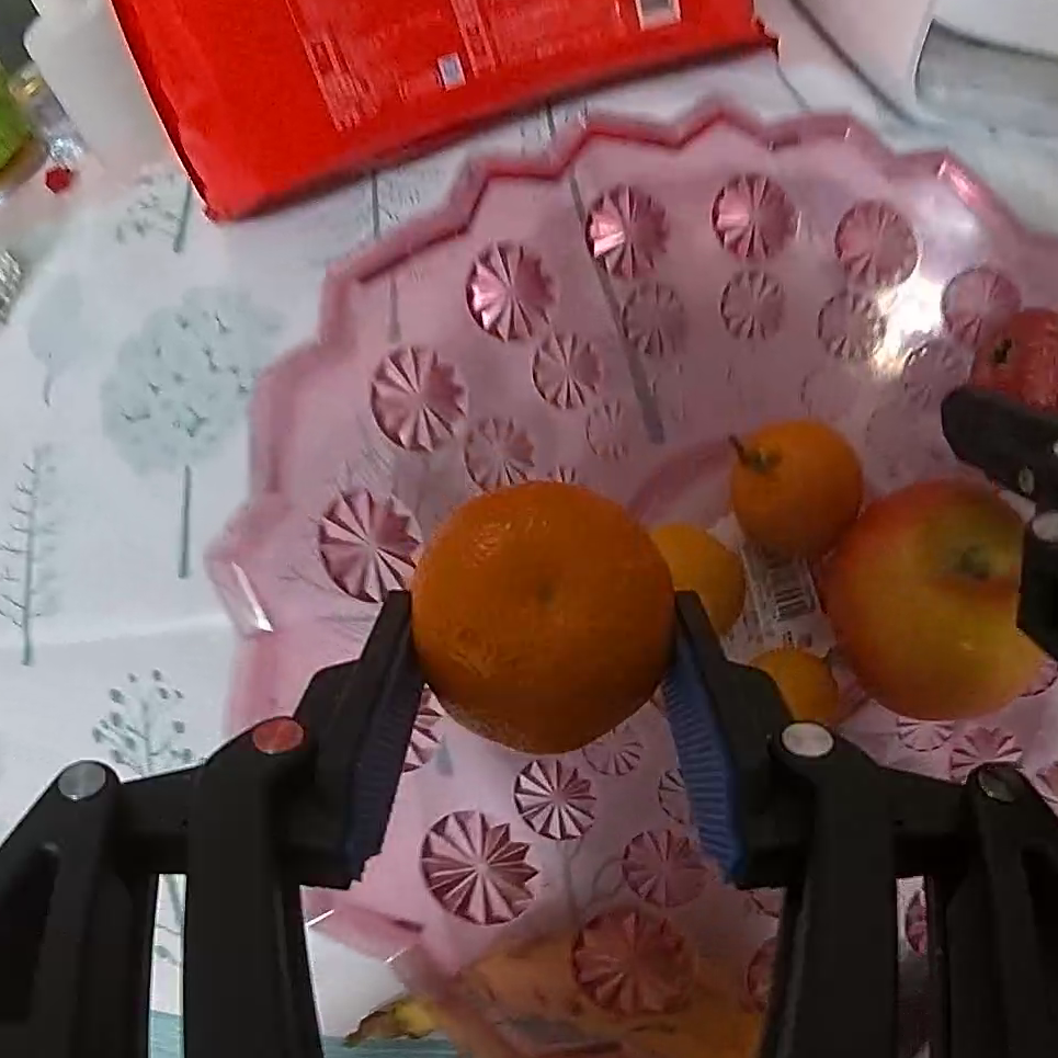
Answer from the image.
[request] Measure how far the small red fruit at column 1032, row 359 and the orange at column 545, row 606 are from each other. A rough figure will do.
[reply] 12 centimetres
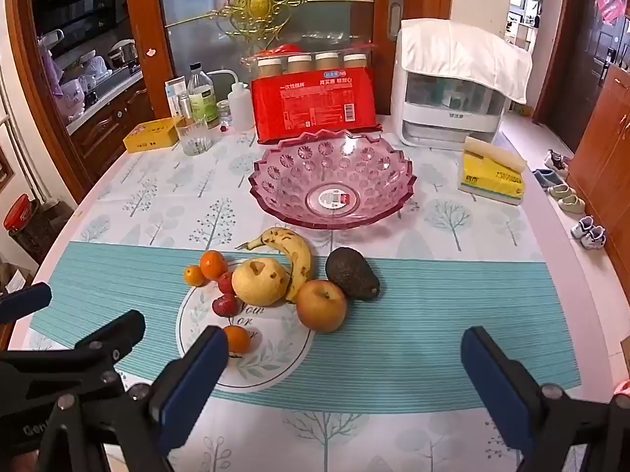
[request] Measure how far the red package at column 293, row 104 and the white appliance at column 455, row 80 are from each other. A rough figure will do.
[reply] 36 centimetres
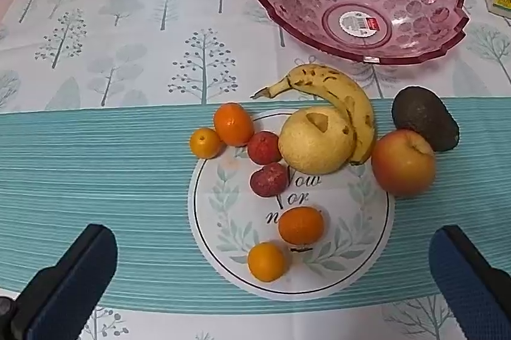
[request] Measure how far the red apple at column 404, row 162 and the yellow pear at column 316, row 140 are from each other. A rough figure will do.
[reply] 8 centimetres
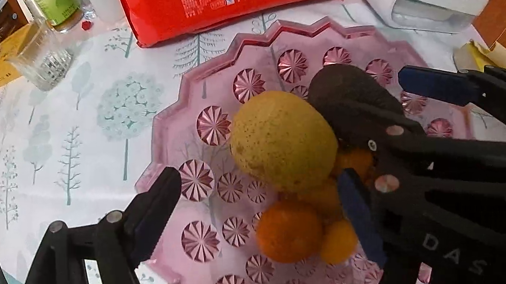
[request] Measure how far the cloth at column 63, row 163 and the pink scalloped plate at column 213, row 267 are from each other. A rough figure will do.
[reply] 21 centimetres
